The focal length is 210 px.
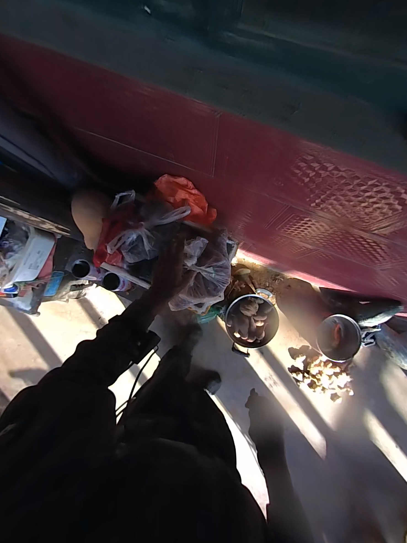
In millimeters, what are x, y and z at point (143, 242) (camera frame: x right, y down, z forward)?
(-168, -81, 591)

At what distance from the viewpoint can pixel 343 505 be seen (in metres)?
1.211

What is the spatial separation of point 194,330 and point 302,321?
2.233 feet

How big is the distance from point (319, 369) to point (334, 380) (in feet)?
0.329

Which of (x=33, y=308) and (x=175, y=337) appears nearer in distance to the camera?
(x=33, y=308)

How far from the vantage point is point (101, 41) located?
33.9 centimetres

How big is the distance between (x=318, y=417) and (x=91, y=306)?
4.911 ft

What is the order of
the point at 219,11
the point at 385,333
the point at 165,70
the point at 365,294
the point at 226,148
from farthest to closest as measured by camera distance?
the point at 385,333, the point at 365,294, the point at 226,148, the point at 165,70, the point at 219,11

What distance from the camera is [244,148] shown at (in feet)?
1.296

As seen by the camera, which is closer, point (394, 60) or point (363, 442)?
point (394, 60)

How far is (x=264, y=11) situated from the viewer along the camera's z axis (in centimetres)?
25.8

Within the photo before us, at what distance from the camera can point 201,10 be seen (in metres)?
0.274

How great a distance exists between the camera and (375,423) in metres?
1.262

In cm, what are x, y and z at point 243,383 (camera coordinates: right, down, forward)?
(23.7, 66.9, 126.1)

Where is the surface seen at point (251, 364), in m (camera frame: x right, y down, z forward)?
(0.282, 0.552, 1.258)

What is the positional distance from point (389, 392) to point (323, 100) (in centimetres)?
170.5

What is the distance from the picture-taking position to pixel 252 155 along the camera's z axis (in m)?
0.409

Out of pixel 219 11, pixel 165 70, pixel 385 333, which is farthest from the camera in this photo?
pixel 385 333

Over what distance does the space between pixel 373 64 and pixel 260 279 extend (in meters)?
1.055

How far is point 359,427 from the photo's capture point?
1264 mm

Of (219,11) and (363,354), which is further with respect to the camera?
(363,354)

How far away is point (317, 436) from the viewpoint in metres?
1.274

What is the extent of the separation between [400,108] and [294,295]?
3.658 ft
